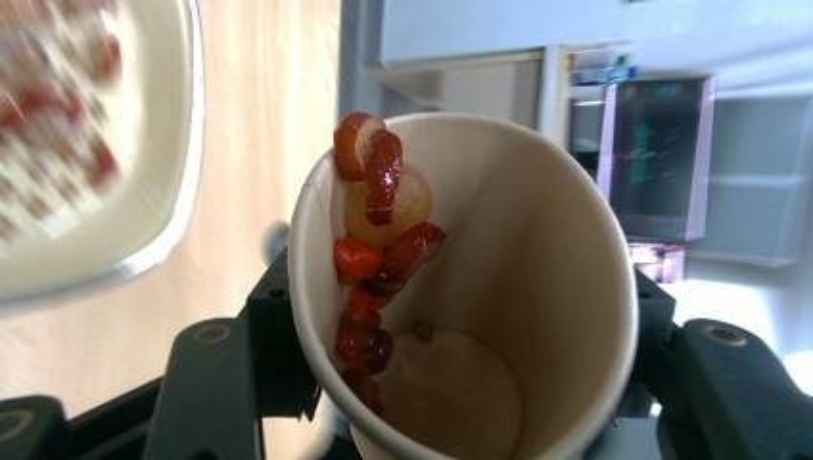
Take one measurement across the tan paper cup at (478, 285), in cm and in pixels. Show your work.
Real span ≈ 6.0 cm
Edge pixels: (290, 285), (633, 285)
Span in pixels = 633 - 290 = 343 px
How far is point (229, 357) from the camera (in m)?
0.062
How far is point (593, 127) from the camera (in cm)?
173.3
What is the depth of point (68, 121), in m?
0.150
